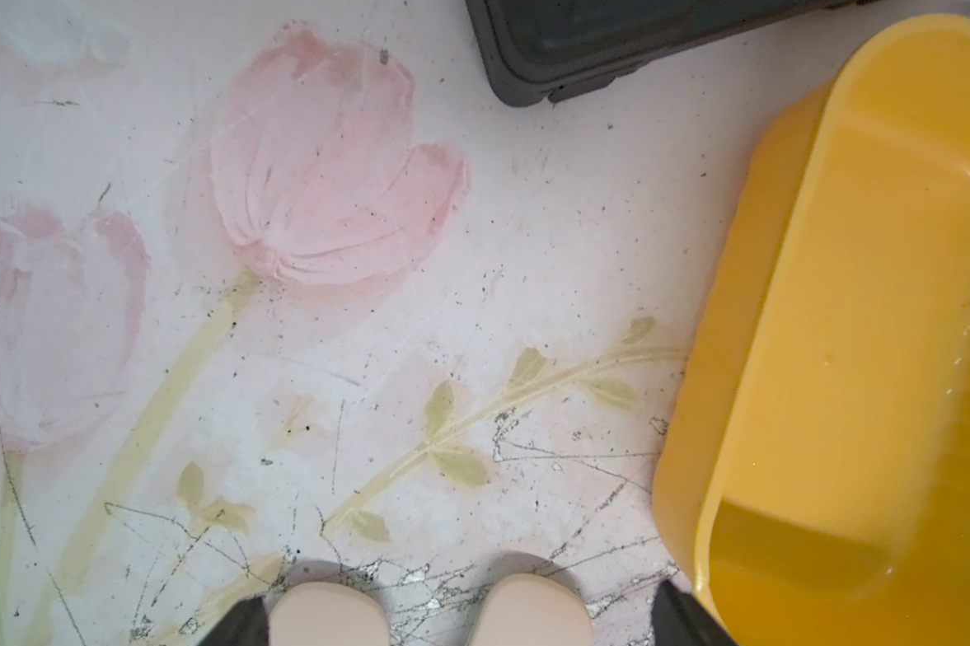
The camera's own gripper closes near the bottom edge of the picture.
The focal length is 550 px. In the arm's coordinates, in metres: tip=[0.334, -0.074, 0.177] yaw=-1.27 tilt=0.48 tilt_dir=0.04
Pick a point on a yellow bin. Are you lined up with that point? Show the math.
Yellow bin: pixel (956, 248)
Going straight down, the gripper lands at: (419, 432)
Offset right in the picture ~ 0.267 m
Offset up in the picture ~ 0.080 m
Picture right, in the arm's axes = (cos(yaw), sin(yaw)) = (cos(-1.27), sin(-1.27)) = (0.296, -0.955)
Picture up, in the arm's axes = (-sin(yaw), cos(yaw)) = (0.955, 0.296)
Move = offset right * picture right + offset up * picture up = 0.267 * (0.296, -0.955) + 0.080 * (0.955, 0.296) = (0.155, -0.231) m
New position = tip + move = (0.334, -0.074) + (0.155, -0.231) = (0.489, -0.305) m
Length of the move = sqrt(0.155**2 + (-0.231)**2) = 0.278 m
Lined up (within 0.02 m)? 0.278 >= 0.02, so no
